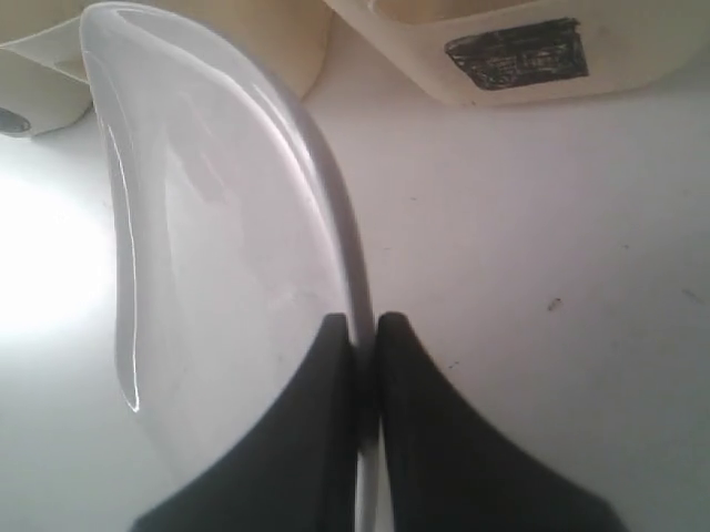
Nearer to camera: pixel (60, 113), or pixel (108, 308)?
pixel (108, 308)
Nearer to camera: pixel (408, 196), or pixel (646, 345)?
pixel (646, 345)
Nearer to camera: pixel (323, 80), or pixel (50, 296)?
pixel (323, 80)
What is the distance between the camera and pixel (91, 181) (mm)?
522
